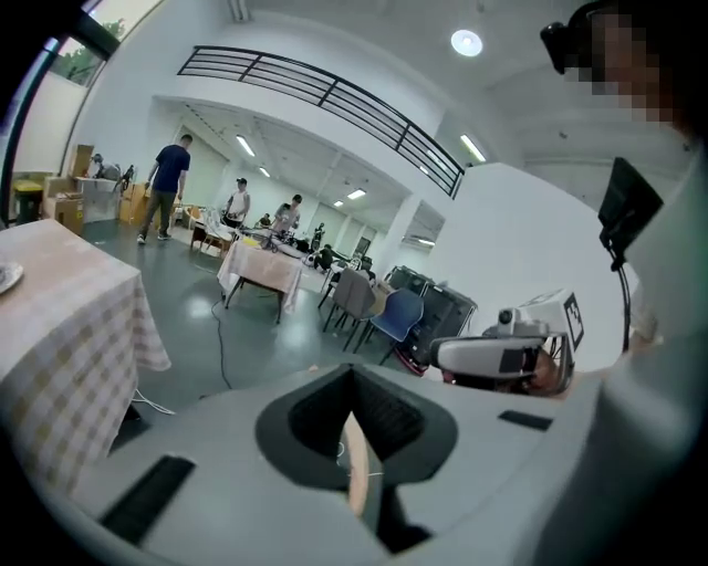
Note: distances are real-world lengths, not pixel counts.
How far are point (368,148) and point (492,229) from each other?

Straight line: 2.36 metres.

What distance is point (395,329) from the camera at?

About 1.65 metres from the camera.

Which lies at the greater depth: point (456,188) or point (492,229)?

Point (456,188) is the more distant one.

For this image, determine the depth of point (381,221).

That's 4.46 metres.

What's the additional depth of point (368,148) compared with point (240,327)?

Looks like 1.03 metres.

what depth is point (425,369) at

Around 1.70 metres.

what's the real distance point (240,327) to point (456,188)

Around 4.44 metres, point to point.

